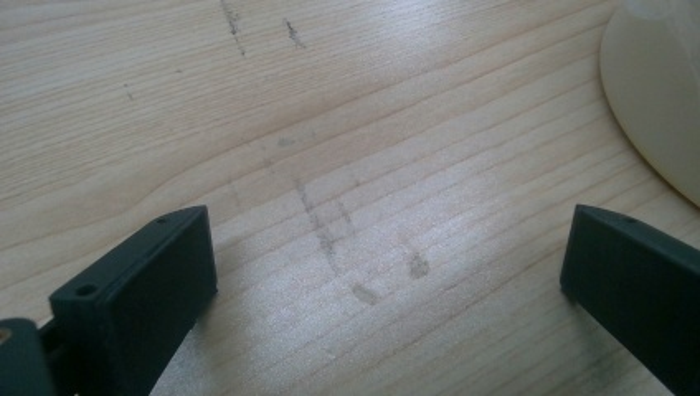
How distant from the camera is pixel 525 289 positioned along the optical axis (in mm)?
104

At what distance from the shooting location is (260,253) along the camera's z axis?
0.108 m

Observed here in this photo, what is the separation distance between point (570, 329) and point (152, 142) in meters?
0.143

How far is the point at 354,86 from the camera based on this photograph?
134 mm

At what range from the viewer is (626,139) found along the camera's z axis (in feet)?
0.418

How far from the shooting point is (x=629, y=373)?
93 mm

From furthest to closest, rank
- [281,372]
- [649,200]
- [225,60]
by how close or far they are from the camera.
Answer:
[225,60] → [649,200] → [281,372]

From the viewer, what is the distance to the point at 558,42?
14.6 cm

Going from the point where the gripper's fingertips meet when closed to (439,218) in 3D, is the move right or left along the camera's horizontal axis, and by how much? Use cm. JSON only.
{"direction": "right", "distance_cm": 1.9}

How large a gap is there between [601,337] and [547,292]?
17 millimetres

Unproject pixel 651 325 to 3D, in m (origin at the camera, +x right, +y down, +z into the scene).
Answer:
(0.057, 0.024, 0.067)

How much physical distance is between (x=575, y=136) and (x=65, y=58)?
194 mm

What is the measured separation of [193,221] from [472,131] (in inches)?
3.80

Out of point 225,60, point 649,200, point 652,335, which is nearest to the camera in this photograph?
point 652,335

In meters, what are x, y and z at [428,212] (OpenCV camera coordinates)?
(0.025, 0.004, 0.114)

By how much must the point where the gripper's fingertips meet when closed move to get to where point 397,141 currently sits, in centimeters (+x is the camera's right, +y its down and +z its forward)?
(0.7, -2.7, 1.1)

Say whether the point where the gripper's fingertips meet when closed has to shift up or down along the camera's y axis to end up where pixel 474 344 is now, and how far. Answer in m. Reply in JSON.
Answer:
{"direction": "down", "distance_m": 0.033}

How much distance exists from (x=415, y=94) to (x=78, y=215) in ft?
0.393

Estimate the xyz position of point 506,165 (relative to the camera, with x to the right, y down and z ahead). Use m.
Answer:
(0.053, -0.011, 0.122)

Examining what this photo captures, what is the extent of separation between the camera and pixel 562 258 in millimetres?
108

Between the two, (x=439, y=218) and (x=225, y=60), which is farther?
(x=225, y=60)

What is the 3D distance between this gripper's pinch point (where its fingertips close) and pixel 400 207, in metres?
0.008

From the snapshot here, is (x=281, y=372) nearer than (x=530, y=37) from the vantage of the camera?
Yes

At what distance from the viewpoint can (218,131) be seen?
0.125m

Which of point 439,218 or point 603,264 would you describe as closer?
point 603,264

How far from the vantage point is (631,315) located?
0.071 metres

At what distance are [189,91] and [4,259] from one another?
3.01 inches
